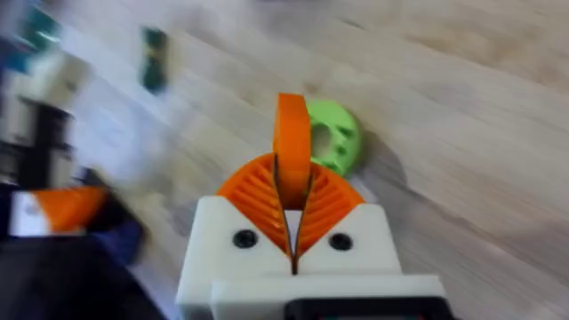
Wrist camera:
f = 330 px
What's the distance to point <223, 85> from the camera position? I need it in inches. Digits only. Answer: 18.0
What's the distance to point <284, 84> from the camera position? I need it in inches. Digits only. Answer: 16.1
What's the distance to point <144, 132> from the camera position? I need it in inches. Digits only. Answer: 20.7
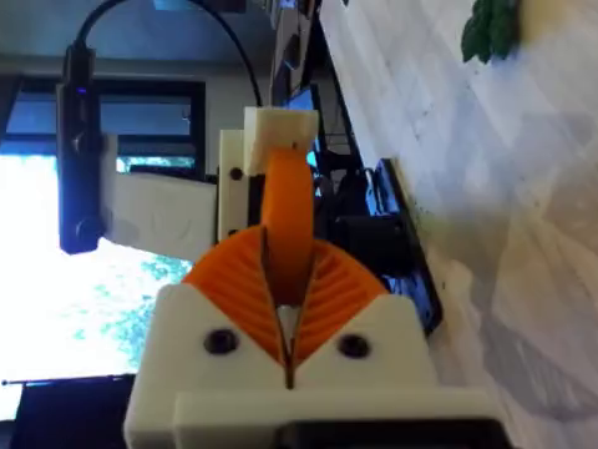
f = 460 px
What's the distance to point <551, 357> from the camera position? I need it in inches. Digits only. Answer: 11.1
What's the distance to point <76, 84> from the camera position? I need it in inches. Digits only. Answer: 12.5
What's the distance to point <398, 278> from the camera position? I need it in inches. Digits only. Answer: 19.0
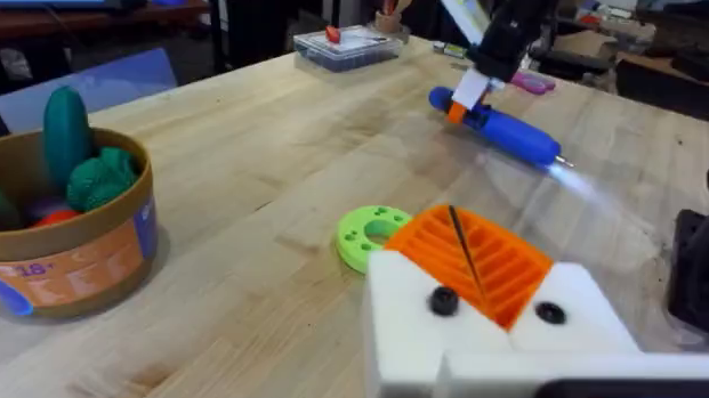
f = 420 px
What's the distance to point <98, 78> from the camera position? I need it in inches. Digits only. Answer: 55.6
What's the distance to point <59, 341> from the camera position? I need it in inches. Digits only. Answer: 11.8
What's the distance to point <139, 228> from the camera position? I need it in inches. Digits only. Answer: 12.3
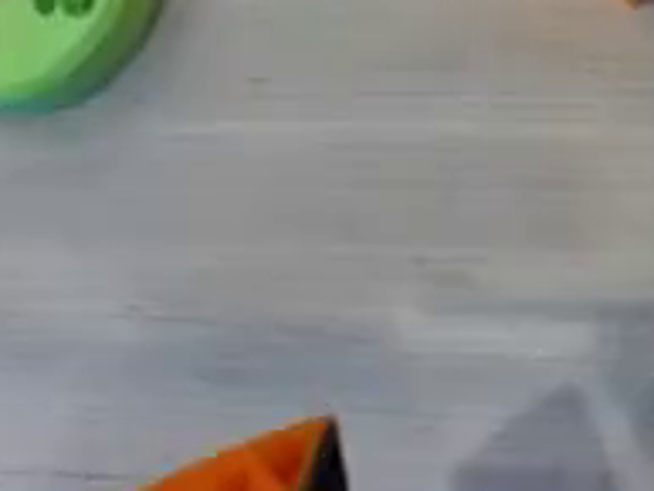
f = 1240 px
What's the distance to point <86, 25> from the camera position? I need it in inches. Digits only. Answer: 13.5
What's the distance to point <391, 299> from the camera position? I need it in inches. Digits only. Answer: 13.2
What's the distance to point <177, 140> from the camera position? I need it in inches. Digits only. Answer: 14.0
